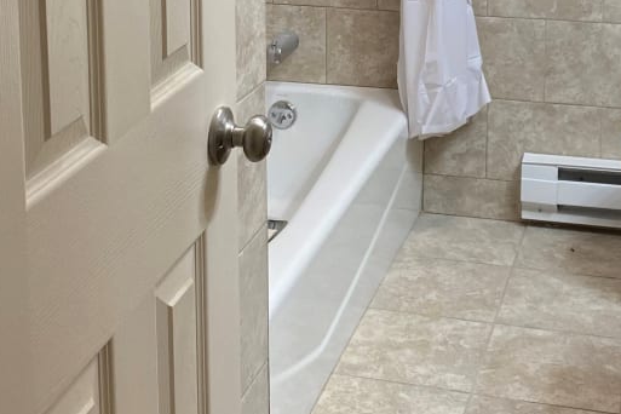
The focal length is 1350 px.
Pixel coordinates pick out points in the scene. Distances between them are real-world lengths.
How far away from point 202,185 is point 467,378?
1.71 meters

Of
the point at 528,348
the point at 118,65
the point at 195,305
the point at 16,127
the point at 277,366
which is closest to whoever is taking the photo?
the point at 16,127

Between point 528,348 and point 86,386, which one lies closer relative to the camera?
point 86,386

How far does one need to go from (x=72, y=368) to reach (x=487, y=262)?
269cm

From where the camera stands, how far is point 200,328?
1585mm

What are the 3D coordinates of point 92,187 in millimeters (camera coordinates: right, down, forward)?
(-196, -18, 1221)

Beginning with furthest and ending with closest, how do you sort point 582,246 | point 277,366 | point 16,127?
point 582,246 > point 277,366 > point 16,127

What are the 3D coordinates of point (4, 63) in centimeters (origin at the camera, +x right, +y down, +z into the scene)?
(-23, -11, 101)

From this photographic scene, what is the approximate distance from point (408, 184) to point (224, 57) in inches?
95.8

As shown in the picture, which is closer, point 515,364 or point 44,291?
point 44,291

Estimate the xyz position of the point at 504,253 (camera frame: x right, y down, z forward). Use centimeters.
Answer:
(56, 13, 386)

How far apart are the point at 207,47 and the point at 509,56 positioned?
2.55m

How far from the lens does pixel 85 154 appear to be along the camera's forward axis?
3.97ft

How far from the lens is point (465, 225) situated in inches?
161

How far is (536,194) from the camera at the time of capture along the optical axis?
400cm

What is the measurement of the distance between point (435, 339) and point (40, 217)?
229 centimetres

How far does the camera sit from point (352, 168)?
3471 millimetres

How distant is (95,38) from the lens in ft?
3.99

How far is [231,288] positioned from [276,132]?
223cm

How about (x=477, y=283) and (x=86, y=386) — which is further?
(x=477, y=283)

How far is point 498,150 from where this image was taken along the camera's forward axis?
4.07 meters

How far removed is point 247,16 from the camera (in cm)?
203

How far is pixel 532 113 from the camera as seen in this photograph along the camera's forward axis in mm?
4002
